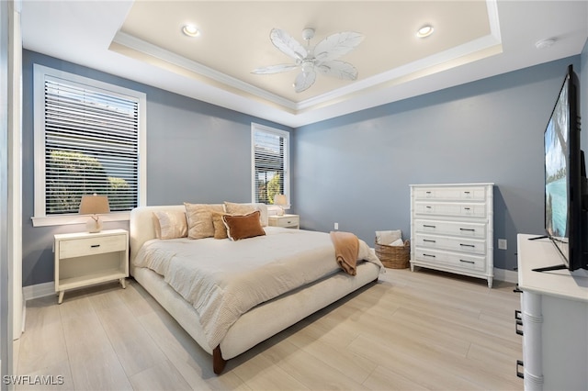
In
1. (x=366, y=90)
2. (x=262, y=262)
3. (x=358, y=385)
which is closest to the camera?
(x=358, y=385)

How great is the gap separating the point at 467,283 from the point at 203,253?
3091 millimetres

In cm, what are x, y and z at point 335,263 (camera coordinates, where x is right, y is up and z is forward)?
(42, -68, 243)

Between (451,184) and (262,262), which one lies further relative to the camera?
(451,184)

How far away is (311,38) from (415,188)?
93.1 inches

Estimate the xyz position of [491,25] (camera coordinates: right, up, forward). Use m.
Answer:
(1.94, 1.68, 2.40)

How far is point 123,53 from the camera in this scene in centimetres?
264

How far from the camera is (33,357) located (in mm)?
1622

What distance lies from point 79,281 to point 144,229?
0.77 metres

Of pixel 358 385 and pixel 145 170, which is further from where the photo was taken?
pixel 145 170

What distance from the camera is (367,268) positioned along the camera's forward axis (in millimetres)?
2803

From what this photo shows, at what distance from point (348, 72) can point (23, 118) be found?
3.44 metres

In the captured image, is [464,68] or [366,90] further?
[366,90]

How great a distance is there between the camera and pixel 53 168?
2.70m

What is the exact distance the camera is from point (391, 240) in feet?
12.7

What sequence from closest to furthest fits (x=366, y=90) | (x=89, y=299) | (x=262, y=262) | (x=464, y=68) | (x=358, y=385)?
1. (x=358, y=385)
2. (x=262, y=262)
3. (x=89, y=299)
4. (x=464, y=68)
5. (x=366, y=90)

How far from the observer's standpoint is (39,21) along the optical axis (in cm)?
213

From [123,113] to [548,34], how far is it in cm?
479

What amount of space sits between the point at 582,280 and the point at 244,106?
4.21 metres

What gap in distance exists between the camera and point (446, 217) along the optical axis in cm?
316

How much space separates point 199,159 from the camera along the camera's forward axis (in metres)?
3.93

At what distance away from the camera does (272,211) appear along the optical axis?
5.14m

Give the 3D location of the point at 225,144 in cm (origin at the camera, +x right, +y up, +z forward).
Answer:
(-121, 90, 428)
